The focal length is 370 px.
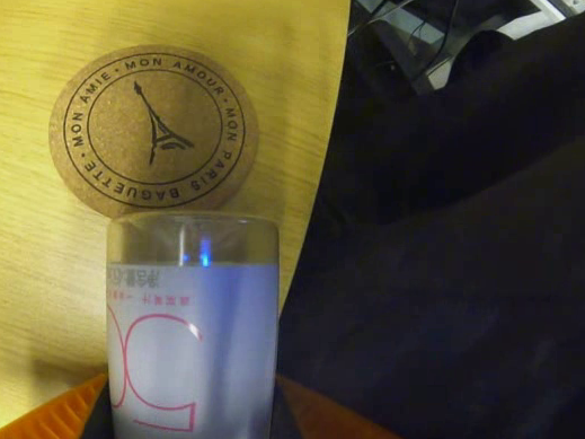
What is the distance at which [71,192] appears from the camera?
0.384 feet

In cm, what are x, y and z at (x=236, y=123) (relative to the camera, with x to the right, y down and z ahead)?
(-2.3, -4.8, 15.1)

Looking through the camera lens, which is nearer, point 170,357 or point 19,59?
point 170,357

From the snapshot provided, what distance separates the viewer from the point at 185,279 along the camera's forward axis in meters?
0.09

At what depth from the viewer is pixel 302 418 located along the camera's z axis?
0.344 feet

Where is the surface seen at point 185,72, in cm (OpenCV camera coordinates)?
(-4.3, -7.5, 14.4)

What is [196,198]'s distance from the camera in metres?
0.14

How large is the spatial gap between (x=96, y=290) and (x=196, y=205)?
0.179 ft

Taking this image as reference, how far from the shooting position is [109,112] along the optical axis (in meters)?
0.13

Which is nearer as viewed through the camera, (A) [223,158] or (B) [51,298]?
(B) [51,298]

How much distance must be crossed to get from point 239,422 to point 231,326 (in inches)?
1.45

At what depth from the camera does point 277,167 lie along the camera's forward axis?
0.16m

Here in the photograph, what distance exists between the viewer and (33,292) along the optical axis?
10.6 cm

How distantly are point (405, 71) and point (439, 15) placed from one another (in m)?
0.78

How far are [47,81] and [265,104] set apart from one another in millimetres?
98

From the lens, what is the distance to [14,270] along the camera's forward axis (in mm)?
103

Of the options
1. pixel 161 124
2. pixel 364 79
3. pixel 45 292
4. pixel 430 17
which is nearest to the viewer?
pixel 45 292
